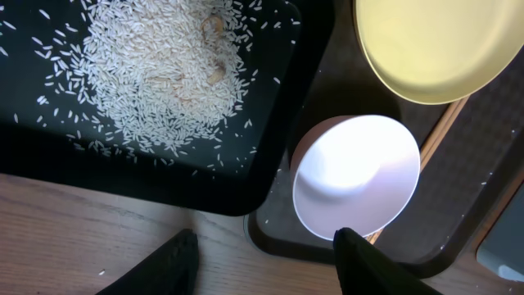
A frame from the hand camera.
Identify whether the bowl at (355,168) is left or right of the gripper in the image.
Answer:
right
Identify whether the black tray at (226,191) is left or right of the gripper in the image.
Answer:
left
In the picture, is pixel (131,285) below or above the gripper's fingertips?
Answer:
below
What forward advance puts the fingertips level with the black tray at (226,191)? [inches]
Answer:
~5.3 inches
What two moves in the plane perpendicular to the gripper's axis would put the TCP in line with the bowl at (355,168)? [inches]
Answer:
3.7 inches to the right; 2.6 inches down
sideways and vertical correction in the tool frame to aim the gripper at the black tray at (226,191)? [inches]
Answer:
1.4 inches to the left; 2.9 inches down
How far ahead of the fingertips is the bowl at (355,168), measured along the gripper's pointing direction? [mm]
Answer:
~166 millimetres
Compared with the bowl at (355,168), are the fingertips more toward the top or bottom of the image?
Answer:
bottom
